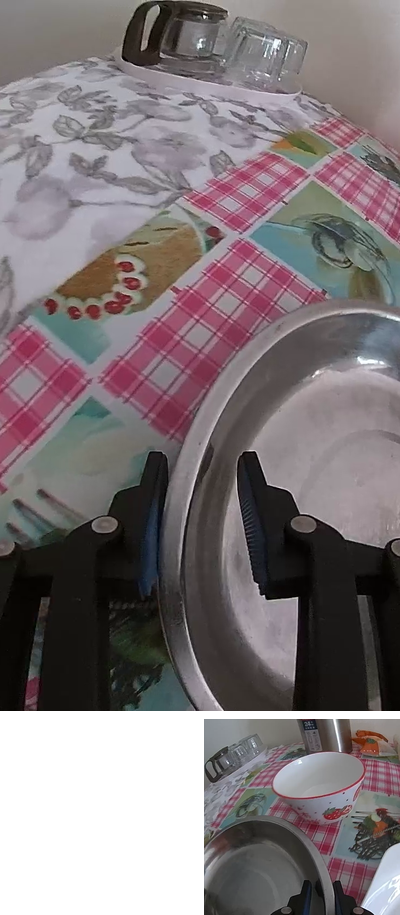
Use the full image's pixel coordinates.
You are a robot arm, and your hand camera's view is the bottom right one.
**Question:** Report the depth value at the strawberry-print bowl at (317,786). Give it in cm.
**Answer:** 22.5 centimetres

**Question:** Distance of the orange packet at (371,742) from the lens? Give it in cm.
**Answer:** 25.1 centimetres

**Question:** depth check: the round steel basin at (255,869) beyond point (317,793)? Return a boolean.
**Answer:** false

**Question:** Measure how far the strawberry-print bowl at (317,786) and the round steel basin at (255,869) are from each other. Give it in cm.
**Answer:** 15.8 centimetres

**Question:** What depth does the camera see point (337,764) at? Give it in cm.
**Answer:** 18.9 centimetres

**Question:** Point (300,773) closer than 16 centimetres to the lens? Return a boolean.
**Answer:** false

